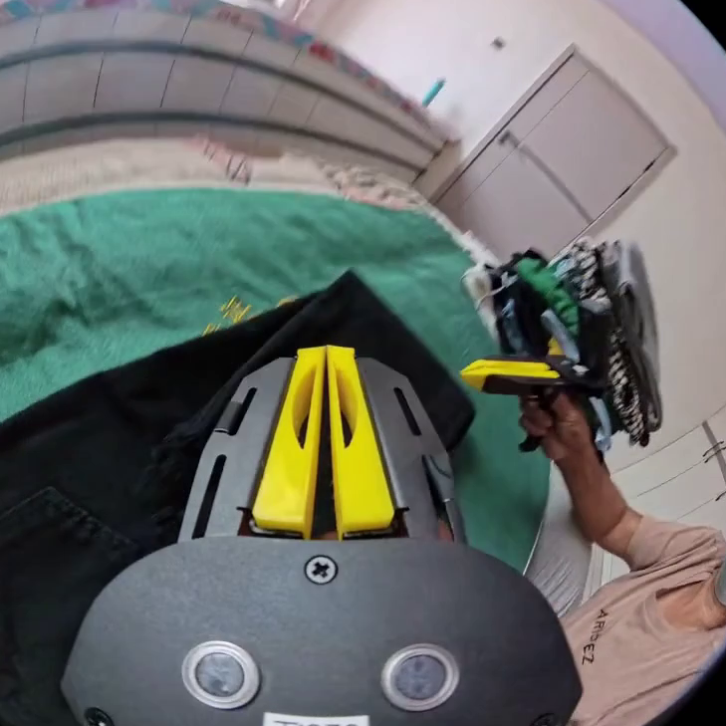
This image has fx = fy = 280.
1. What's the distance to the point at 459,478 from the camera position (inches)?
~20.3 inches
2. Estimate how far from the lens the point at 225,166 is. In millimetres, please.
~579 millimetres
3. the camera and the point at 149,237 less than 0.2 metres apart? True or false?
False
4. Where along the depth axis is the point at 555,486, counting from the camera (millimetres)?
~699 millimetres
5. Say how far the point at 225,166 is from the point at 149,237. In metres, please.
~0.409 metres
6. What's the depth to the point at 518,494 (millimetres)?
~602 millimetres
